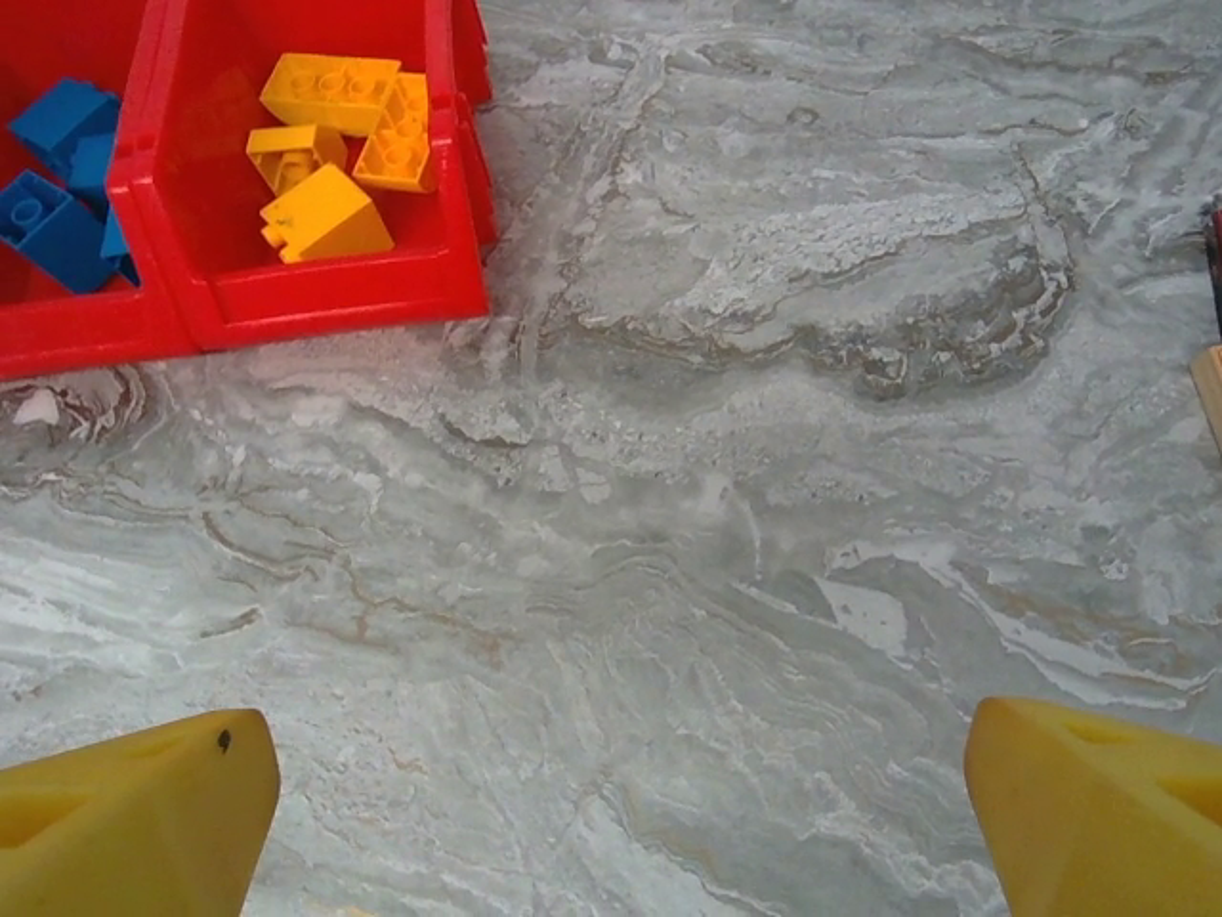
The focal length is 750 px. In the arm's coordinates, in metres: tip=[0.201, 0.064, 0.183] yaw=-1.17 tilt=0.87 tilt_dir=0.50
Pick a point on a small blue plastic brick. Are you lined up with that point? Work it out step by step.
Small blue plastic brick: at (48, 224)
Going straight down, the gripper lands at: (679, 774)
Gap right in the picture ≈ -0.253 m
Gap up in the picture ≈ 0.216 m
Picture right, in the arm's axes = (cos(yaw), sin(yaw)) = (cos(-1.17), sin(-1.17)) = (0.390, -0.921)
Picture up, in the arm's axes = (-sin(yaw), cos(yaw)) = (0.921, 0.390)
Move = gap right × picture right + gap up × picture up = -0.253 × (0.390, -0.921) + 0.216 × (0.921, 0.390) = (0.100, 0.317) m
Target = tip + move = (0.201, 0.064) + (0.100, 0.317) = (0.301, 0.381) m
Length of the move = √(0.100² + 0.317²) = 0.332 m
Lined up (within 0.02 m)? 0.332 ≥ 0.02, so no
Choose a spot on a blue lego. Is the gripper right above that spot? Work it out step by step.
Blue lego: at (90, 157)
Going straight down, the gripper lands at: (679, 774)
Gap right in the picture ≈ -0.255 m
Gap up in the picture ≈ 0.263 m
Picture right, in the arm's axes = (cos(yaw), sin(yaw)) = (cos(-1.17), sin(-1.17)) = (0.390, -0.921)
Picture up, in the arm's axes = (-sin(yaw), cos(yaw)) = (0.921, 0.390)
Move = gap right × picture right + gap up × picture up = -0.255 × (0.390, -0.921) + 0.263 × (0.921, 0.390) = (0.143, 0.337) m
Target = tip + move = (0.201, 0.064) + (0.143, 0.337) = (0.344, 0.401) m
Length of the move = √(0.143² + 0.337²) = 0.366 m
Lined up (within 0.02 m)? 0.366 ≥ 0.02, so no
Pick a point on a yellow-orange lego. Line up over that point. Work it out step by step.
Yellow-orange lego: at (340, 94)
Going straight down, the gripper lands at: (679, 774)
Gap right in the picture ≈ -0.145 m
Gap up in the picture ≈ 0.301 m
Picture right, in the arm's axes = (cos(yaw), sin(yaw)) = (cos(-1.17), sin(-1.17)) = (0.390, -0.921)
Picture up, in the arm's axes = (-sin(yaw), cos(yaw)) = (0.921, 0.390)
Move = gap right × picture right + gap up × picture up = -0.145 × (0.390, -0.921) + 0.301 × (0.921, 0.390) = (0.221, 0.251) m
Target = tip + move = (0.201, 0.064) + (0.221, 0.251) = (0.422, 0.315) m
Length of the move = √(0.221² + 0.251²) = 0.334 m
Lined up to begin with (within 0.02 m)? 0.334 ≥ 0.02, so no
